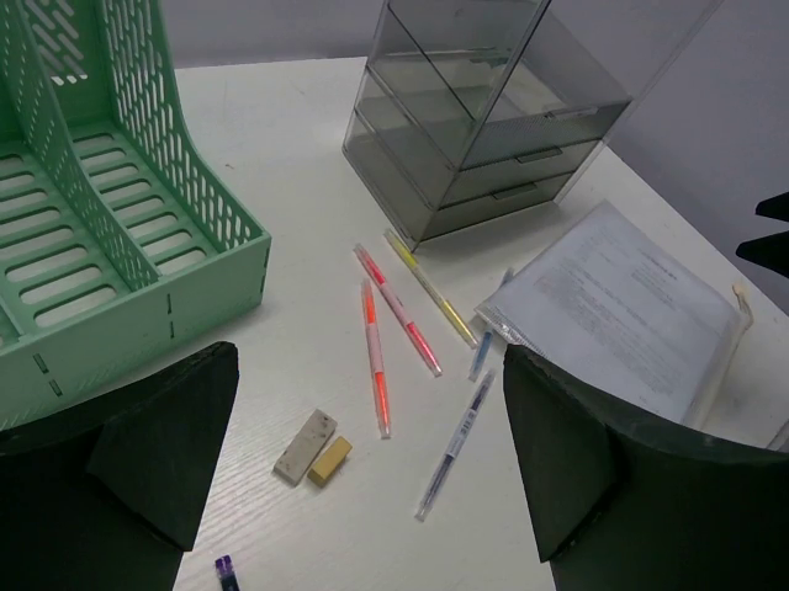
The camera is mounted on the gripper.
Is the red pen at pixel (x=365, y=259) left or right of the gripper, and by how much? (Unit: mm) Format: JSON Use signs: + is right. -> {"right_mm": -16}
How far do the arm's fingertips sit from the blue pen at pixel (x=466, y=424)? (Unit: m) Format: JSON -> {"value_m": 0.290}
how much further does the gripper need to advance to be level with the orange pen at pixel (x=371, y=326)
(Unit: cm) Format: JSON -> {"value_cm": 17.7}
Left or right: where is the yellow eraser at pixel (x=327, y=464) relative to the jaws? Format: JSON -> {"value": "left"}
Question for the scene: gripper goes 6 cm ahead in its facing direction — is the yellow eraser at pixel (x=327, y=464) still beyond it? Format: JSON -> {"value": false}
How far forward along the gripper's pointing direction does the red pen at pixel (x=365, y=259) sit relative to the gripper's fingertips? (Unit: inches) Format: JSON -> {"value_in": 10.1}
